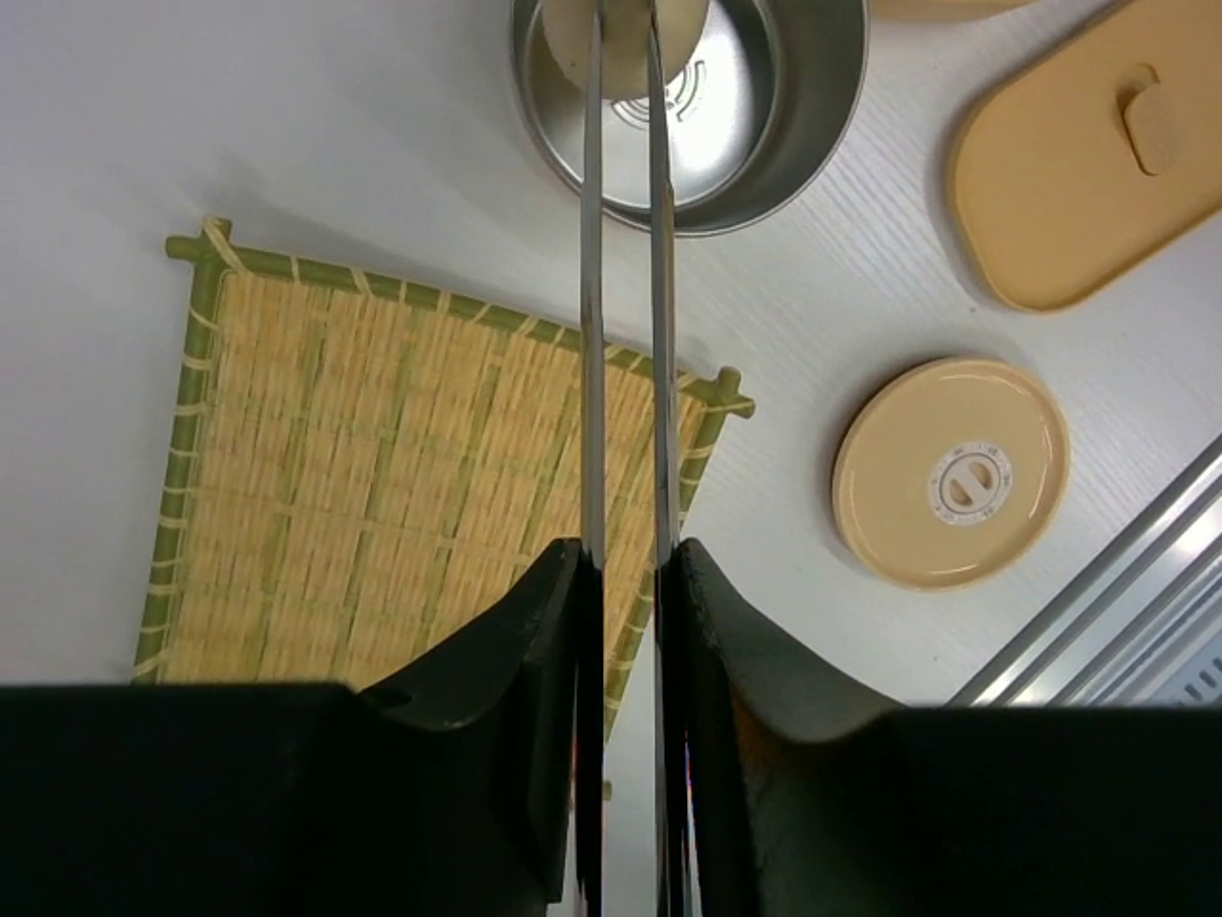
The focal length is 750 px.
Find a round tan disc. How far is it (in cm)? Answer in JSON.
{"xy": [951, 467], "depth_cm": 35.0}
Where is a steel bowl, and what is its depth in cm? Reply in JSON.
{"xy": [760, 104], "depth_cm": 29.1}
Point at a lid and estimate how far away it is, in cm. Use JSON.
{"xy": [1089, 163], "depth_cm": 31.9}
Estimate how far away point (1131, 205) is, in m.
0.328
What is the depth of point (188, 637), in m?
0.314
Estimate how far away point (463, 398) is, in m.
0.308
